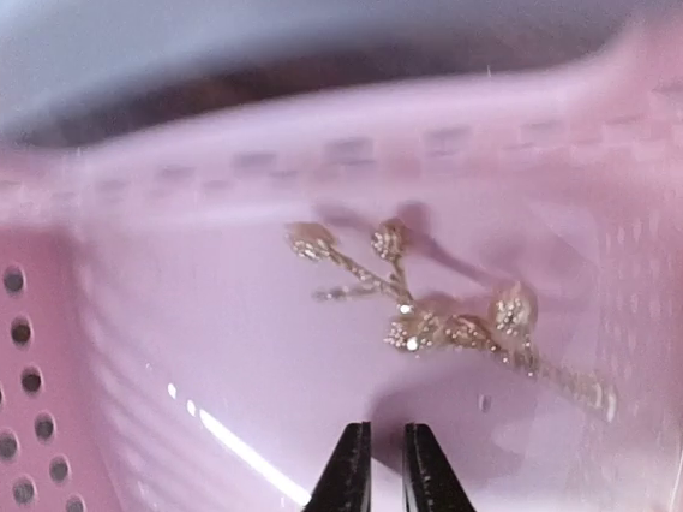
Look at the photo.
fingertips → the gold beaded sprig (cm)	3
